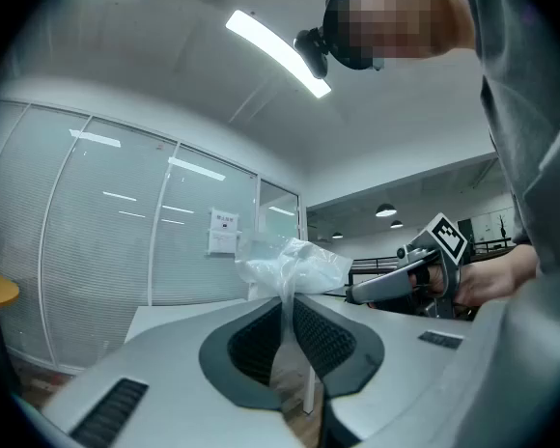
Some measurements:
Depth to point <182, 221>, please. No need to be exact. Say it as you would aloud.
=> four feet
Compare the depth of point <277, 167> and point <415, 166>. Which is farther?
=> point <277, 167>
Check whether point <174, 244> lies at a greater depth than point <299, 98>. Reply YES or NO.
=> NO
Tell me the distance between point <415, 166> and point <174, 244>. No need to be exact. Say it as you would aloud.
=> ten feet
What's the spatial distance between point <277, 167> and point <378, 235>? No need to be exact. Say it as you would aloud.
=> seventeen feet
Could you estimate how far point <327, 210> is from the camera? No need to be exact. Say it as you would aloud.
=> seventeen feet
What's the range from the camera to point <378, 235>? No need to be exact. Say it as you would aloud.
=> seventeen feet
